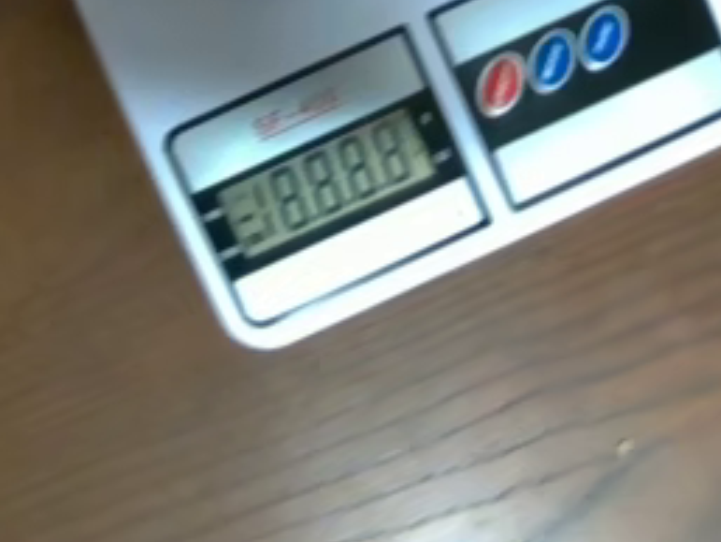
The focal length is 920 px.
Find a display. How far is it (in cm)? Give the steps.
Pixel: (340, 175)
Endpoints: (234, 227), (422, 140)
Apparent size = sqrt((422 - 234)**2 + (227 - 140)**2) = 207 px
Real size ~ 5.2 cm
Distance from the camera = focal length * real size / apparent size = 920 * 5.2 / 207 = 23.1 cm
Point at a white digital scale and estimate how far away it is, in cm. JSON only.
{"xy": [422, 49], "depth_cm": 23.0}
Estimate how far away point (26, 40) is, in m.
0.25
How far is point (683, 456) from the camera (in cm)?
24.2
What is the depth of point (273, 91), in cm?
22.9
